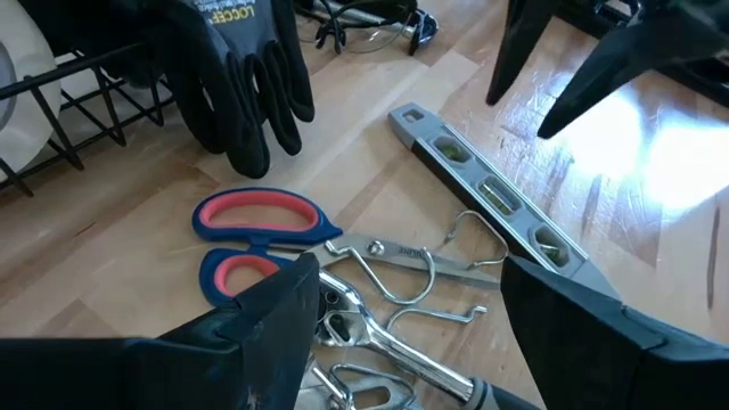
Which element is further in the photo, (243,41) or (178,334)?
(243,41)

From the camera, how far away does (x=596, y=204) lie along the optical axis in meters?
0.328

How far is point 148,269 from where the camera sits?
0.208 meters

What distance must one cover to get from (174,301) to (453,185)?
0.207 meters

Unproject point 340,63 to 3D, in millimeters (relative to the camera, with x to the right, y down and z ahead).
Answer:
(-27, -141, 355)

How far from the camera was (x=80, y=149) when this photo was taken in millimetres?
229

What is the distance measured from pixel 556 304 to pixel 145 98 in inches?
11.29

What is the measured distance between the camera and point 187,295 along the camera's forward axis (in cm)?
20.5

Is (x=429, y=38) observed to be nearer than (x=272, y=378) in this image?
No

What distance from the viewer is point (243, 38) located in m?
0.218

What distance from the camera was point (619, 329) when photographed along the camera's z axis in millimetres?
62

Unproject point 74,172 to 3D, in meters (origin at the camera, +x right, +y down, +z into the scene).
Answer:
(-0.185, -0.023, 0.230)

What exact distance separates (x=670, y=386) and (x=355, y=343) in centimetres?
16.0

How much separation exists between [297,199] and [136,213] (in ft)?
0.324

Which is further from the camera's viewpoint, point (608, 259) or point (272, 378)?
point (608, 259)

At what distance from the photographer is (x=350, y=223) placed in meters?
0.257

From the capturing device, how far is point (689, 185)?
377 millimetres
